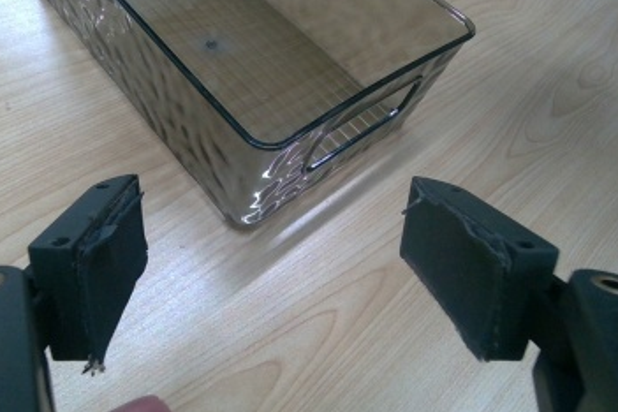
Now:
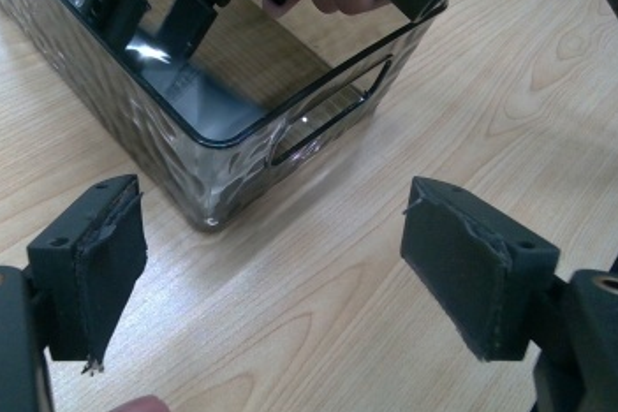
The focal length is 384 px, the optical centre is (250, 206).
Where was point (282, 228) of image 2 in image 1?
[311, 230]
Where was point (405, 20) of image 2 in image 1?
[435, 45]
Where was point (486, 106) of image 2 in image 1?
[508, 128]
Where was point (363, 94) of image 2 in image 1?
[391, 111]
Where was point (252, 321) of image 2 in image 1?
[281, 313]
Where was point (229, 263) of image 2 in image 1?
[261, 259]
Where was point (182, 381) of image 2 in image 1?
[215, 363]
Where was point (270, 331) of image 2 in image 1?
[297, 324]
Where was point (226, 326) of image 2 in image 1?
[256, 316]
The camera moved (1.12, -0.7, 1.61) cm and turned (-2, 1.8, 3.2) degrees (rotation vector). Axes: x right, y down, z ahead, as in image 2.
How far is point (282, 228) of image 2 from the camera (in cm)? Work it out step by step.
Match in image 1: (311, 230)
Lens distortion: small
Corrected for the turn = (311, 230) rotated by (2, -1.8, -3.2) degrees = (299, 213)
Shift in x = 299 - 282 = 17 px
Pixels from centre = 299 - 250 = 49 px
Depth = (focal length * move right - pixels from centre * move ahead) / shift = (384 * 1.12 - 49 * 1.61) / 17 = (430.08 - 78.89) / 17 = 351.19 / 17 = 20.7 cm
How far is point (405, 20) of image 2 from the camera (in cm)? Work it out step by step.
Match in image 1: (435, 45)
Lens distortion: small
Corrected for the turn = (435, 45) rotated by (2, -1.8, -3.2) degrees = (414, 22)
Shift in x = 414 - 405 = 9 px, too small to triangulate
Estimated depth ~ 20.5 cm
